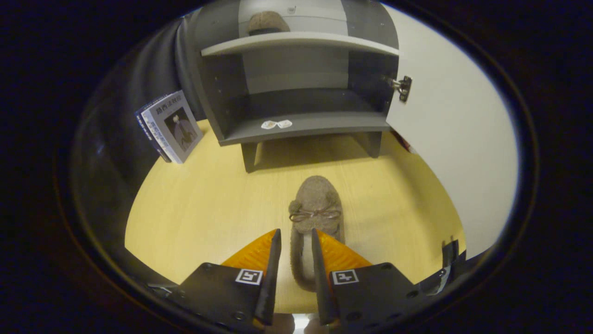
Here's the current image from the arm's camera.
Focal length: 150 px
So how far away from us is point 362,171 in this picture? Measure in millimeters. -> 343 millimeters
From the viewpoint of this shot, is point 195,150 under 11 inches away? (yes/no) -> no
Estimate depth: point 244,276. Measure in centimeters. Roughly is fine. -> 6 centimeters
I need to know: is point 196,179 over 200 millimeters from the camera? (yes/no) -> yes
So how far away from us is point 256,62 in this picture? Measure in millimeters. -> 334 millimeters
